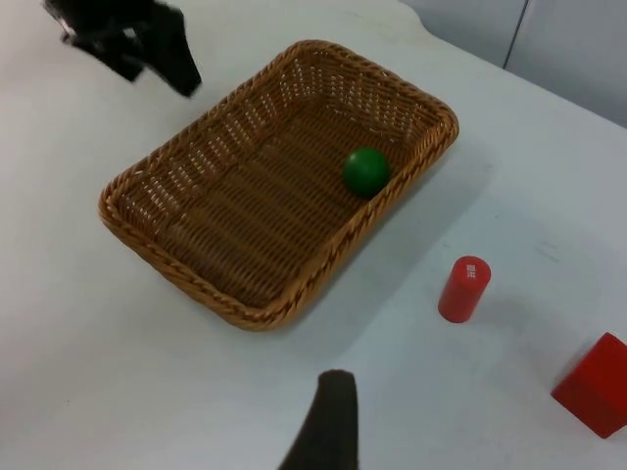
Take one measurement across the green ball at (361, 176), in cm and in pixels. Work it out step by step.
Real size ≈ 4.3 cm
Edges: (349, 188), (383, 155)
Apparent size = √((383 − 349)² + (188 − 155)²) = 47 px
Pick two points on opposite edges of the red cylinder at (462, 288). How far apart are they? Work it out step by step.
Real size ≈ 2.8 cm
Edges: (448, 281), (480, 297)
Apparent size = √((480 − 448)² + (297 − 281)²) = 36 px
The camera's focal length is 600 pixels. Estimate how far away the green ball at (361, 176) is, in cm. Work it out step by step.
Depth = focal length × real size ÷ apparent size = 600 × 4.3 ÷ 47 = 54.9 cm
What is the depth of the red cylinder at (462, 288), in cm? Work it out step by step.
Depth = focal length × real size ÷ apparent size = 600 × 2.8 ÷ 36 = 46.7 cm
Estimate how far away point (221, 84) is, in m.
0.67
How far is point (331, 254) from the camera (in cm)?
47.3
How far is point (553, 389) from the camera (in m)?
0.47
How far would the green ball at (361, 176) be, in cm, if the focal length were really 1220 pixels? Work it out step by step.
Depth = focal length × real size ÷ apparent size = 1220 × 4.3 ÷ 47 = 111.6 cm
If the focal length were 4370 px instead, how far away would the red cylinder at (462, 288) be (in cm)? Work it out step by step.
Depth = focal length × real size ÷ apparent size = 4370 × 2.8 ÷ 36 = 339.9 cm
